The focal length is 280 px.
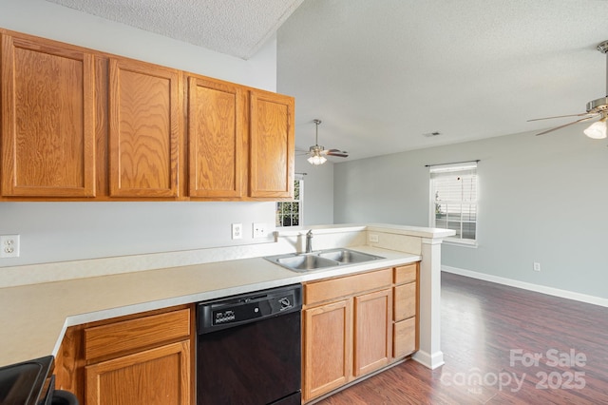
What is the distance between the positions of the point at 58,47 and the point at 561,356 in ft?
14.0

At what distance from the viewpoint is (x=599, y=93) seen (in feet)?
9.98

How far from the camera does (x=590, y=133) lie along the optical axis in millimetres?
2305

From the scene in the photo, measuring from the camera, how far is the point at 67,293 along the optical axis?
138cm

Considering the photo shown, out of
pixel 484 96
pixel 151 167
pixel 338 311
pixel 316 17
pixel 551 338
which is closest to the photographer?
pixel 151 167

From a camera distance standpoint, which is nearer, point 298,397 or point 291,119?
point 298,397

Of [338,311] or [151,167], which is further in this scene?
[338,311]

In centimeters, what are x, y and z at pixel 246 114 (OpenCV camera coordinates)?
(-40, -60, 192)

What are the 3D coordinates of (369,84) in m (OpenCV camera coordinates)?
(0.80, -1.45, 3.41)

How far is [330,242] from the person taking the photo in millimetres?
2598

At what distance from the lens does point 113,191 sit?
4.90 ft

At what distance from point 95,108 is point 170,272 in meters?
1.01

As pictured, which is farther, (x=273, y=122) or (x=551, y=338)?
(x=551, y=338)

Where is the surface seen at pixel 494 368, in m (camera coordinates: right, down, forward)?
(1.57, 1.37, 2.30)

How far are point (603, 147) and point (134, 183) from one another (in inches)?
208

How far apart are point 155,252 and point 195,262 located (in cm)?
27

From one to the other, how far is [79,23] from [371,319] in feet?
8.86

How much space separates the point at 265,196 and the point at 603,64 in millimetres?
3366

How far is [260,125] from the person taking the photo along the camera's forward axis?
197cm

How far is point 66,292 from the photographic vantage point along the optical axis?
1.39m

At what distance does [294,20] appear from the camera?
2359 mm

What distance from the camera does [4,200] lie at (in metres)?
1.28

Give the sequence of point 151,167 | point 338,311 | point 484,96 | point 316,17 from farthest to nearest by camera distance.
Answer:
point 484,96 > point 316,17 > point 338,311 > point 151,167
